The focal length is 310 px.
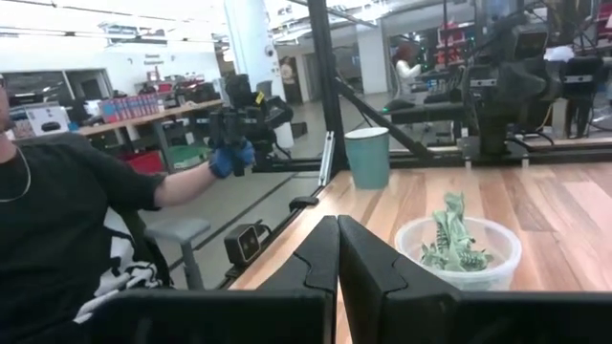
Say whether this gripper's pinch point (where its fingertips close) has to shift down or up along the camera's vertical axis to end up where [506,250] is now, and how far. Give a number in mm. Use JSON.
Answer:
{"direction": "down", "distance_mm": 52}

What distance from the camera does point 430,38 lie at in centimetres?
435.3

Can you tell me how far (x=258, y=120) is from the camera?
0.842 m

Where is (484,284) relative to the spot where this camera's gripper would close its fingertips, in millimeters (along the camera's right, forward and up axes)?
(134, 144, -71)

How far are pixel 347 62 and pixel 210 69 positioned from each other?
2227mm

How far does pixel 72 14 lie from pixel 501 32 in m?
5.533

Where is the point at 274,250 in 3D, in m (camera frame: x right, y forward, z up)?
(-0.051, 0.494, -0.121)

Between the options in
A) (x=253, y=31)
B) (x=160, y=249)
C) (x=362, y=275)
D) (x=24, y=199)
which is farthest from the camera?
(x=253, y=31)

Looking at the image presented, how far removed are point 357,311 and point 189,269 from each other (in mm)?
938

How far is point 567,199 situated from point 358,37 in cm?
453.9

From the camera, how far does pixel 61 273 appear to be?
60.7 cm

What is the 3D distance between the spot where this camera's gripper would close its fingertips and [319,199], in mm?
553

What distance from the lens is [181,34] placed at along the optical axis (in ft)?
15.928

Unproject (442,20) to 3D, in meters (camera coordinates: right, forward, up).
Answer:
(1.881, 4.303, 2.148)

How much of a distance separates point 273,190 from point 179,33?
318.0cm

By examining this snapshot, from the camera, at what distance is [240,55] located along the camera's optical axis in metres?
3.957

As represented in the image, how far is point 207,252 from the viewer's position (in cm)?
240.7

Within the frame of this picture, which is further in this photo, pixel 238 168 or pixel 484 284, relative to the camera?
pixel 238 168

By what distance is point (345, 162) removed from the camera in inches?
32.06

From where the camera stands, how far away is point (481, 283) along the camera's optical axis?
0.253 meters

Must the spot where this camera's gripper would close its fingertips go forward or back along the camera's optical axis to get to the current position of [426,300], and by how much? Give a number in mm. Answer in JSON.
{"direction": "back", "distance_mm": 65}

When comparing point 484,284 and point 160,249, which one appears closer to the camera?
point 484,284

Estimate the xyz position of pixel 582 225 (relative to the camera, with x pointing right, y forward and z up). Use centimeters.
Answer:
(37.5, 42.0, -6.9)

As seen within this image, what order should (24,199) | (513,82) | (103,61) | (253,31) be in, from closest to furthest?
(513,82)
(24,199)
(253,31)
(103,61)

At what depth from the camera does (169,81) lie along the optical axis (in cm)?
489.5

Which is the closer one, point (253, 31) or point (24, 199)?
point (24, 199)

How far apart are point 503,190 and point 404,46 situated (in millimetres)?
4437
